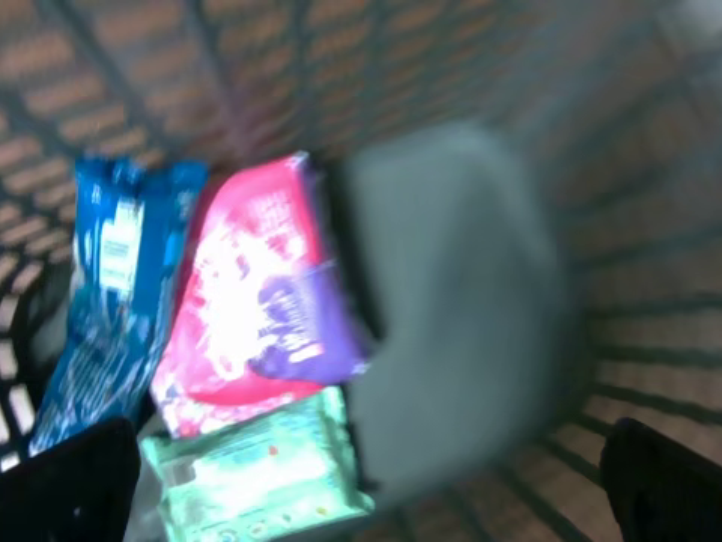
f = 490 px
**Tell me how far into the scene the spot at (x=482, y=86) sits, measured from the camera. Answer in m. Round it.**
0.31

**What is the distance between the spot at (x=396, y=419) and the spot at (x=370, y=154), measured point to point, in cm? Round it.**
18

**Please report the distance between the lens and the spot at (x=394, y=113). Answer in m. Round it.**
0.30

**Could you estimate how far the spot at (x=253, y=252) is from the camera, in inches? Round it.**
11

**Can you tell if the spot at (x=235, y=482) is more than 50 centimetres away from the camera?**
no

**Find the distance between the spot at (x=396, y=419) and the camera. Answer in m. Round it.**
0.33

